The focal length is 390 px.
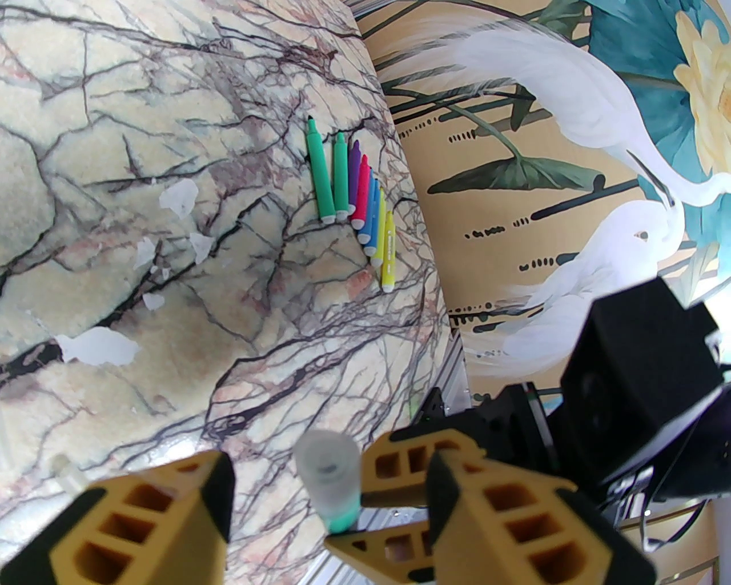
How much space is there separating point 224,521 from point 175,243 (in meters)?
0.190

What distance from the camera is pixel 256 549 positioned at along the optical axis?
228 mm

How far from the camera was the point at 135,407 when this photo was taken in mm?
186

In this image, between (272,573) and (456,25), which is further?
(456,25)

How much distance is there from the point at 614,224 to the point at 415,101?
46.0cm

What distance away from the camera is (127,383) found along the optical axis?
7.29 inches

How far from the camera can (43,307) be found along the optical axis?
0.491 feet

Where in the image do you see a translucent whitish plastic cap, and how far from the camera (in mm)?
(328,462), 76 mm

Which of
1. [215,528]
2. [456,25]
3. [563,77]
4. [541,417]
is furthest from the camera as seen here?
[456,25]

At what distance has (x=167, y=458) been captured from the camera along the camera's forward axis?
0.194 m

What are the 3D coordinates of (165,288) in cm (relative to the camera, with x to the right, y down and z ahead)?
(-10.3, 0.5, 22.0)

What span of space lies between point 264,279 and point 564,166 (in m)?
0.598

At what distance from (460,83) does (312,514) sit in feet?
2.371

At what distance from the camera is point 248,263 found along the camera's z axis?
0.288m

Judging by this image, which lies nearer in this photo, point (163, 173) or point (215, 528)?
point (215, 528)

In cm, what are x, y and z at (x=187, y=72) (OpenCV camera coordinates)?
(-11.6, -16.7, 25.5)

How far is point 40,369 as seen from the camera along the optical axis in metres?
0.142

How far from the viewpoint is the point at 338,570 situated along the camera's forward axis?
0.299 metres
